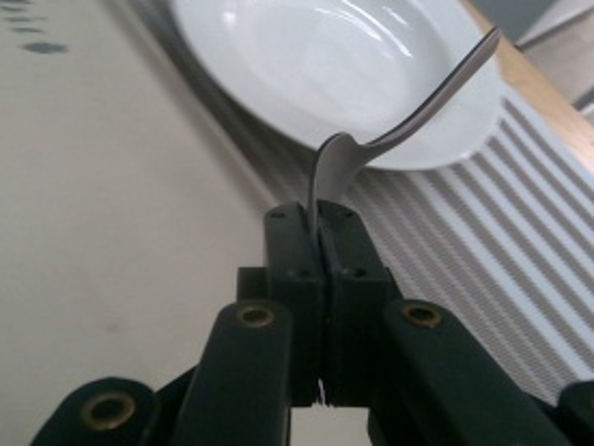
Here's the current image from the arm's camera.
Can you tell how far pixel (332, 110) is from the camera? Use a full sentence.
Pixel (332, 110) lies at roughly 27.1 cm from the camera.
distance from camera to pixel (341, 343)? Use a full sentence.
The distance from the camera to pixel (341, 343) is 8.0 cm.
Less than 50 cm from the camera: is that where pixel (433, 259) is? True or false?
True
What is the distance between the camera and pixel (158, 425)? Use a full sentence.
The distance between the lens and pixel (158, 425) is 5.5 cm.
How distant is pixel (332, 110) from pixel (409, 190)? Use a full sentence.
The segment joining pixel (409, 190) and pixel (332, 110) has a length of 6.4 cm.
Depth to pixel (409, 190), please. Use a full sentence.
Along the camera's viewing axis, pixel (409, 190) is 27.6 cm out.
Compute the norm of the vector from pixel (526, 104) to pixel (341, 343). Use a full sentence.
Measured in 3D, the distance from pixel (526, 104) to pixel (341, 343) is 35.5 cm.
